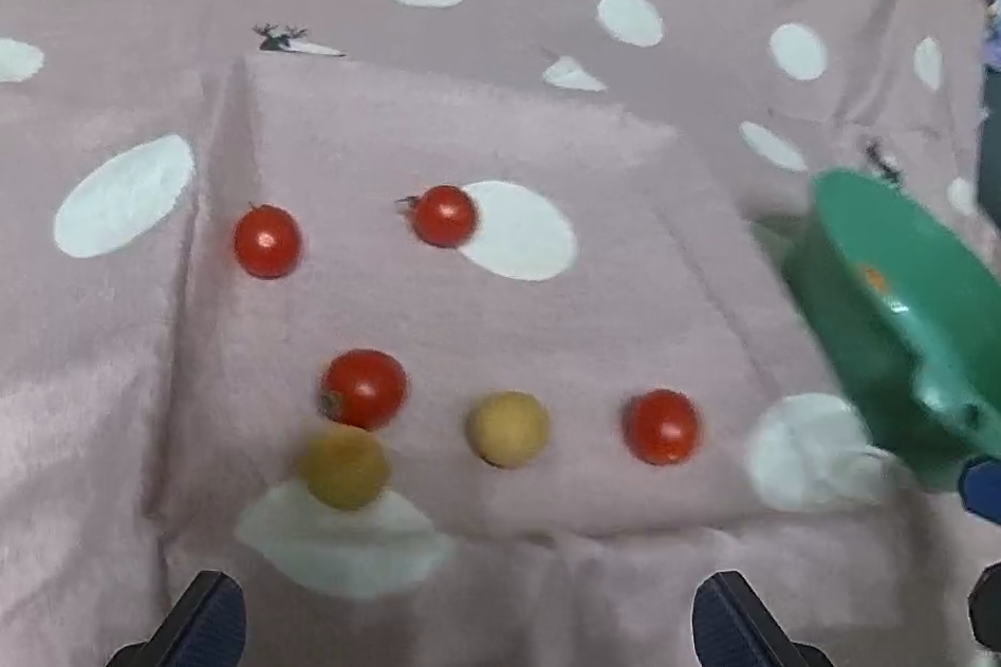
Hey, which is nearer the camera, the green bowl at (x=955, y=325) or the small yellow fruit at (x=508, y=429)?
small yellow fruit
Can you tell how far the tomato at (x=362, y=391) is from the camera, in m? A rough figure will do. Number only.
0.21
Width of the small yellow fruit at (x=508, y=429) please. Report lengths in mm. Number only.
29
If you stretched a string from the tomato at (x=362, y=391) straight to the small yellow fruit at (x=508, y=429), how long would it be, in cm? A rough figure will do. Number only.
5
